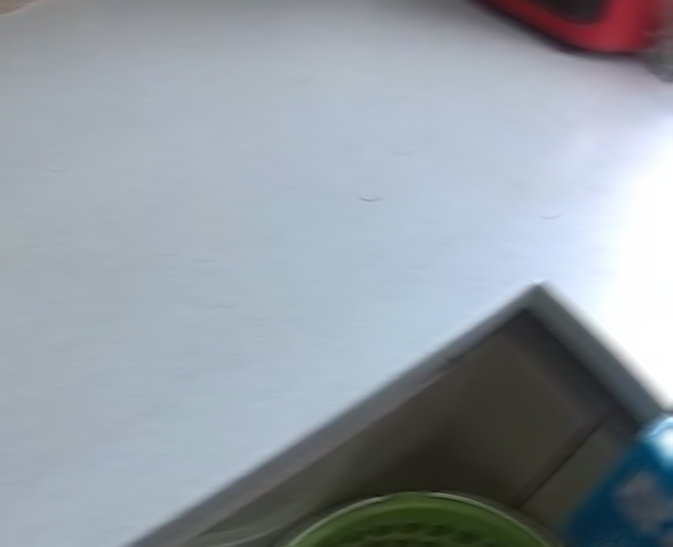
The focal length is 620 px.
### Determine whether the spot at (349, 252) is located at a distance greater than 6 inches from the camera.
Yes.

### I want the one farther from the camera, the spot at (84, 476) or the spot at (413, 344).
The farther one is the spot at (413, 344).

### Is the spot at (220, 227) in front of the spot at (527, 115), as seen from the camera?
Yes.

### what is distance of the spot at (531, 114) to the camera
18.0 inches or so.

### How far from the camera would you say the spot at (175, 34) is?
Looks like 18.4 inches.

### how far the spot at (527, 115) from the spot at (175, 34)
11.1 inches or so.

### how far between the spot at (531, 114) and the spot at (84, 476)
~16.1 inches

